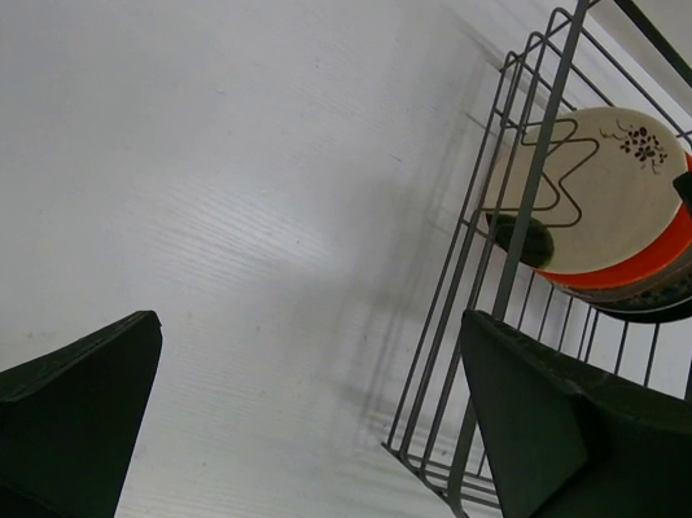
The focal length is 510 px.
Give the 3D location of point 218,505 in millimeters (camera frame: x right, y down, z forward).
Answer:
(-86, 165, 332)

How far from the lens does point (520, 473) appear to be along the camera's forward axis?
0.106m

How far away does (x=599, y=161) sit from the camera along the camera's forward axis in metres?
0.406

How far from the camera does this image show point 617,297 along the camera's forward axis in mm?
420

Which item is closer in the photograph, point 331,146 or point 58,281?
point 58,281

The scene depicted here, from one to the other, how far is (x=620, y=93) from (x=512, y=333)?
58.2 cm

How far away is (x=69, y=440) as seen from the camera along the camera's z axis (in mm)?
97

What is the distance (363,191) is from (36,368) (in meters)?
0.322

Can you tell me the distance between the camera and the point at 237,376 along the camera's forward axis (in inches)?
13.46

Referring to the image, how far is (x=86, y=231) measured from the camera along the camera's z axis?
296 mm

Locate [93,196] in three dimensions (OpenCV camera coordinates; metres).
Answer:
(-0.152, -0.038, 0.298)

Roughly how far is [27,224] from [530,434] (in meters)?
0.287

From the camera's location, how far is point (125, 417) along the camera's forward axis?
123 mm

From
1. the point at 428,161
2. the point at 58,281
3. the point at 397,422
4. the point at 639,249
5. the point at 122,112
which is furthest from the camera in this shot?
the point at 428,161

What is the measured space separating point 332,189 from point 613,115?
23.2 centimetres

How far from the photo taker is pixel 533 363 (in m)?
0.100

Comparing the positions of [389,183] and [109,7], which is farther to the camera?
[389,183]

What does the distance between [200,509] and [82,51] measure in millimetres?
298

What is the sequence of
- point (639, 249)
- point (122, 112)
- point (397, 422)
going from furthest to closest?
point (397, 422), point (639, 249), point (122, 112)

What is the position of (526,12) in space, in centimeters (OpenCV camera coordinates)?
(17.9, -24.5, 51.1)

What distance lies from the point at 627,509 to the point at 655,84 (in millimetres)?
705

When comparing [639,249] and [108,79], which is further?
[639,249]

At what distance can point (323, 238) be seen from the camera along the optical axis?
0.381 m
